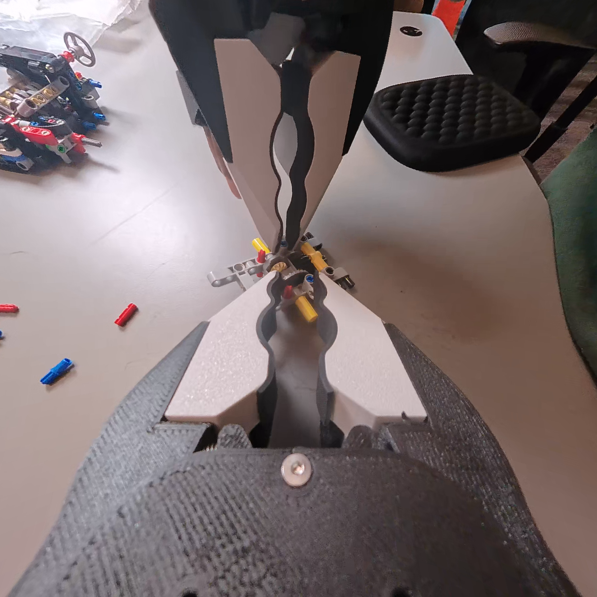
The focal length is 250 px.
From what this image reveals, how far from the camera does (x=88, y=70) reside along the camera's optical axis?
286 millimetres

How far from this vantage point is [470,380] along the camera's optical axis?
0.524 feet

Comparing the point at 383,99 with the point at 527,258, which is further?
the point at 383,99

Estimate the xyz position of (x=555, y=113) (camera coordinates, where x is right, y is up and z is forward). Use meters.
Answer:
(1.593, 1.149, 1.551)

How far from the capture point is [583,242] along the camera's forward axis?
199 mm

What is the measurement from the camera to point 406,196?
23.0 centimetres

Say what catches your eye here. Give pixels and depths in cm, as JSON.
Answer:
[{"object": "blue pin", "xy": [57, 371], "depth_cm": 14.1}, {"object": "black dimpled cushion", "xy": [452, 119], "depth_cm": 25.3}, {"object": "small lego assembly", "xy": [292, 274], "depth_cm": 15.4}, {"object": "red pin", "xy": [126, 314], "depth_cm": 15.9}]

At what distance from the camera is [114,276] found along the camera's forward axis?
175 mm

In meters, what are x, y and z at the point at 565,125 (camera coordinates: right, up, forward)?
(0.574, 0.372, 0.538)

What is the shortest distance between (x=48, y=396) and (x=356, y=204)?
0.819 feet

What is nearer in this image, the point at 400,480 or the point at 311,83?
the point at 400,480

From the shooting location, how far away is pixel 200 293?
17.5 cm

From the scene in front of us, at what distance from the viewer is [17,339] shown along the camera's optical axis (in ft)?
0.50

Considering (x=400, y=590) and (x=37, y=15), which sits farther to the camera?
(x=37, y=15)

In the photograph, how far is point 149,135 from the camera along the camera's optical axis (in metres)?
0.24

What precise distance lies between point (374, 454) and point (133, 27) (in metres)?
0.55

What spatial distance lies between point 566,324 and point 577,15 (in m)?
0.80

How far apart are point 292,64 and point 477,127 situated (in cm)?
23.5
